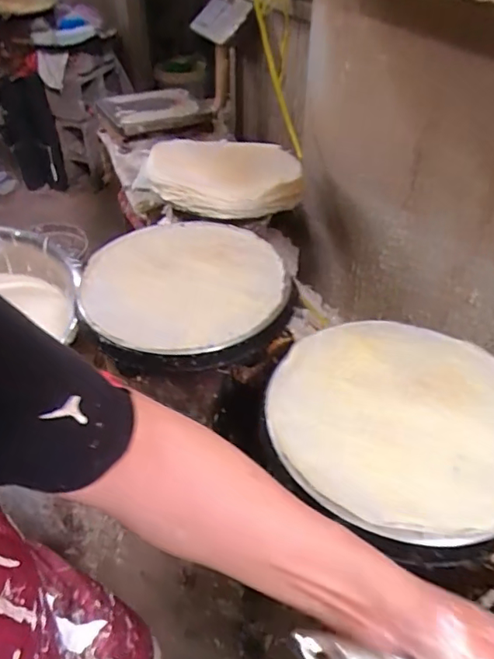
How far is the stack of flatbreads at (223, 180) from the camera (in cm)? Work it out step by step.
Endpoints: (145, 176), (302, 180)
Physical span: about 37.3 cm
Apparent span = sqrt((302 - 145)^2 + (180 - 176)^2) = 157 px
Focal length: about 510 px
Distance = focal length * physical span / apparent span = 510 * 37.3 / 157 = 121.2 cm
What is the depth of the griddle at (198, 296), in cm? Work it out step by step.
Endpoints: (77, 293), (291, 293)
Physical span: about 40.2 cm
Apparent span = 291 - 77 = 214 px
Distance = focal length * physical span / apparent span = 510 * 40.2 / 214 = 95.8 cm
